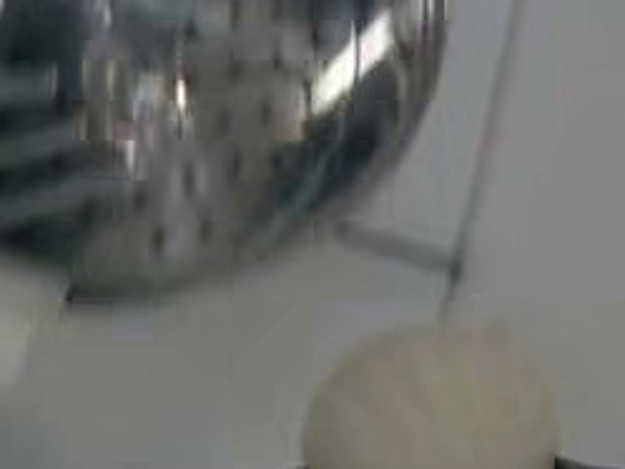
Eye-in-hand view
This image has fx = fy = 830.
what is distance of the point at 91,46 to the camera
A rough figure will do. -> 38 centimetres
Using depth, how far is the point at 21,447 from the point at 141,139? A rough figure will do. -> 21 centimetres
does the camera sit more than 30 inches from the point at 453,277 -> no
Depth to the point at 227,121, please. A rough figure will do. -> 40 centimetres
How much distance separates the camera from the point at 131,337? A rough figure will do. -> 52 centimetres
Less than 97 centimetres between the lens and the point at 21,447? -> yes
